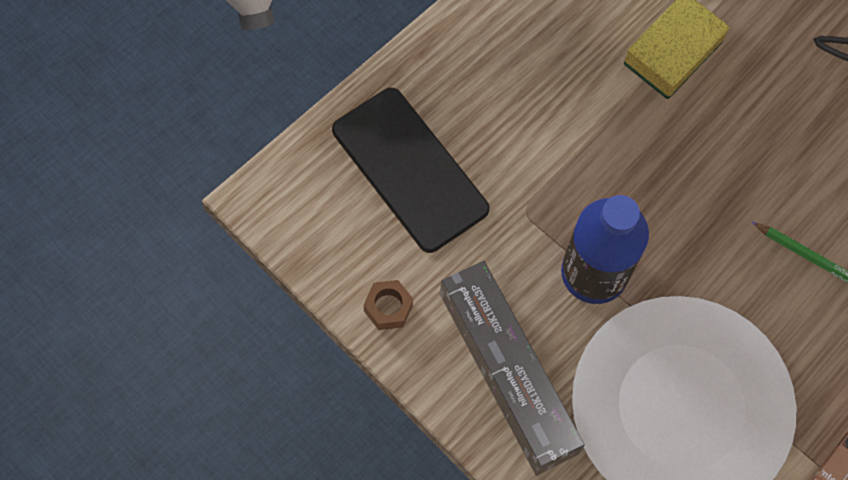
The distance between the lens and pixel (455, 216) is 1.35 m.
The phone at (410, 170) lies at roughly 1.36 m from the camera.
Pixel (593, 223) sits 1.23 m from the camera.
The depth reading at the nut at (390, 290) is 1.32 m.
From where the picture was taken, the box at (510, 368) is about 1.27 m away.
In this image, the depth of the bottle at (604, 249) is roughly 1.22 m.
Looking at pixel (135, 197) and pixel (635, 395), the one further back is pixel (135, 197).
